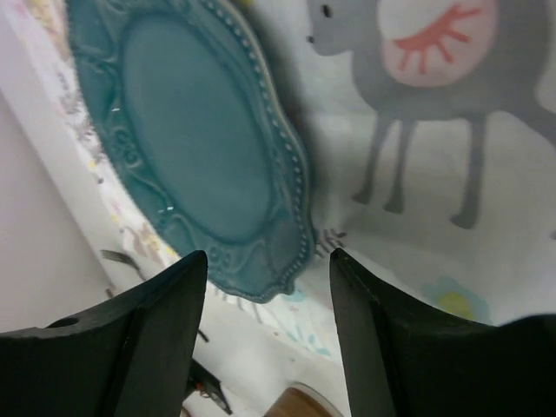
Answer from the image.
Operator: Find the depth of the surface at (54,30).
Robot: about 261 millimetres
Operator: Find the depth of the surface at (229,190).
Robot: about 195 millimetres
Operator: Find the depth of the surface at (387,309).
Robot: about 81 millimetres
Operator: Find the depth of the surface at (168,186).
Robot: about 249 millimetres
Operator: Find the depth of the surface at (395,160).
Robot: about 116 millimetres
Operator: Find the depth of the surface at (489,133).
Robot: about 93 millimetres
